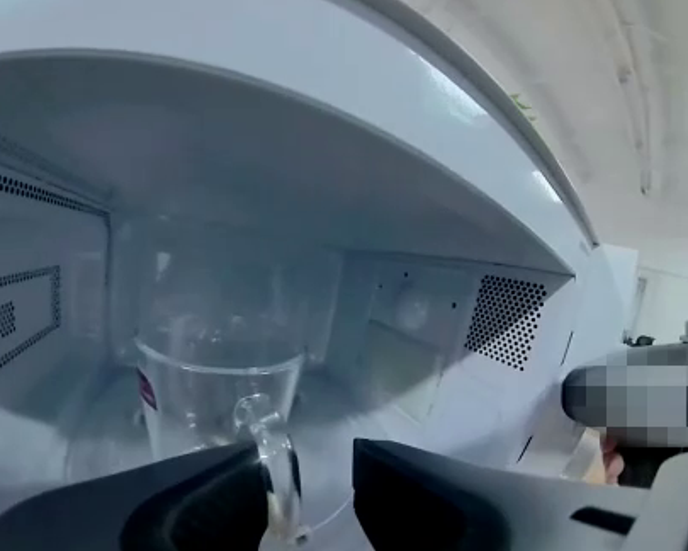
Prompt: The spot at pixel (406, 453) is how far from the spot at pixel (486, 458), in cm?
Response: Estimated: 14.9 centimetres.

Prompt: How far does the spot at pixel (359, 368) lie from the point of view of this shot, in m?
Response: Maybe 0.300 metres.

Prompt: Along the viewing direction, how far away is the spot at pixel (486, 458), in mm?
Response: Roughly 158 millimetres.

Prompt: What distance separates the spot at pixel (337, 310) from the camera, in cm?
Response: Approximately 36.0 centimetres.

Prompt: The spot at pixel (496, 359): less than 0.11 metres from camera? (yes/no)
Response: no

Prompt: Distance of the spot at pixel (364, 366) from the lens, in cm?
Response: That's 29.4 centimetres.

